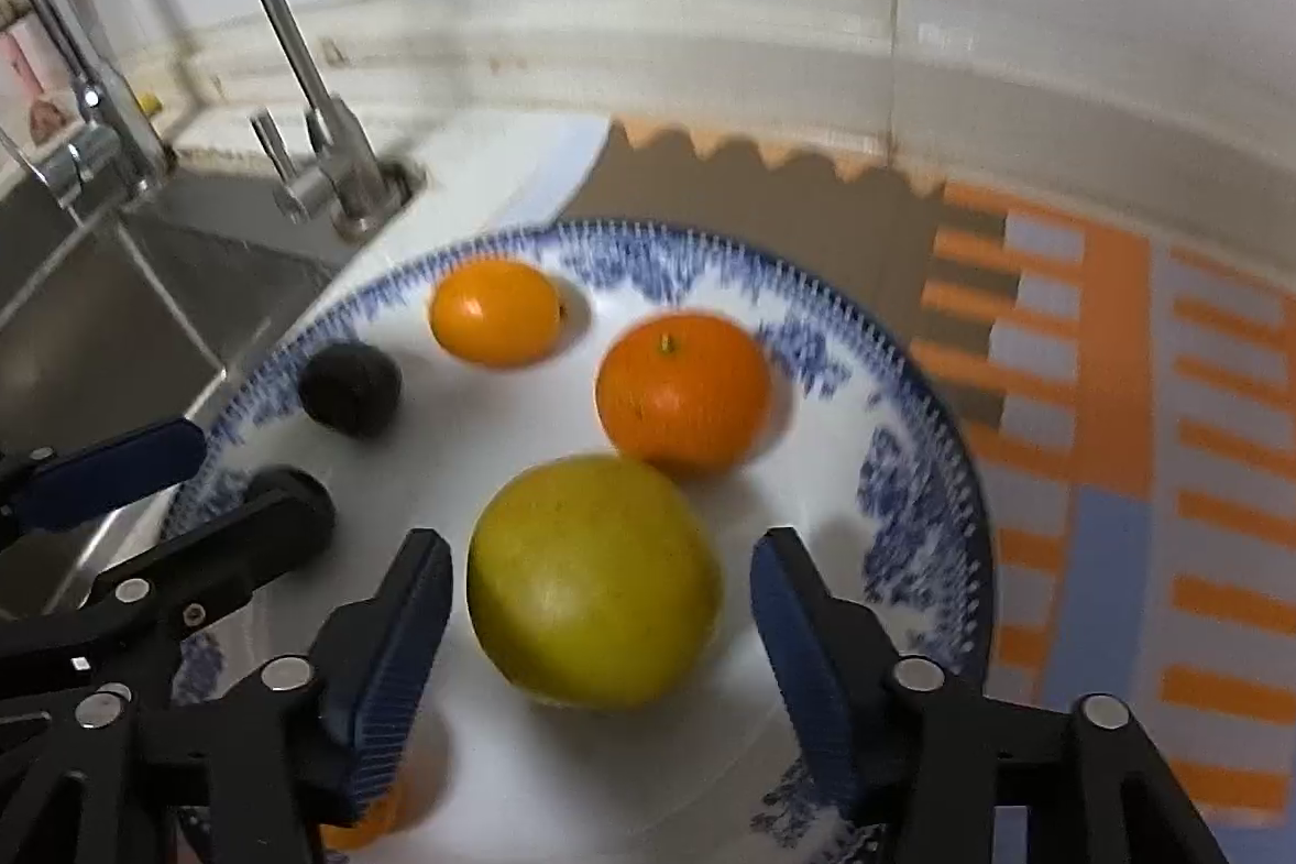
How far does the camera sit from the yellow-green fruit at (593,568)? 103 mm
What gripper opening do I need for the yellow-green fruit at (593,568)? 43 mm
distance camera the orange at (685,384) 144 mm
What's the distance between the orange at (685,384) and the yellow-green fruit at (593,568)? 53 mm
